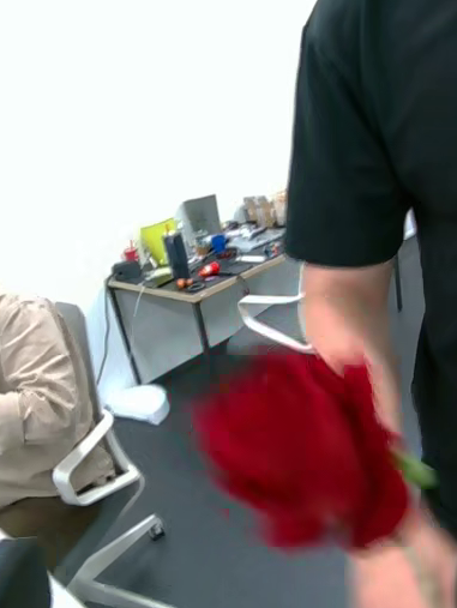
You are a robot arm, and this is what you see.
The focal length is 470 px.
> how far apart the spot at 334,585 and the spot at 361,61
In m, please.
1.47
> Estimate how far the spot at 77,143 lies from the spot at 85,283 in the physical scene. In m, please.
0.69
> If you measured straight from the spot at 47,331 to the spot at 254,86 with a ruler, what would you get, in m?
2.49
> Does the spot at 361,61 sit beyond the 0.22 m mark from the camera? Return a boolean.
true
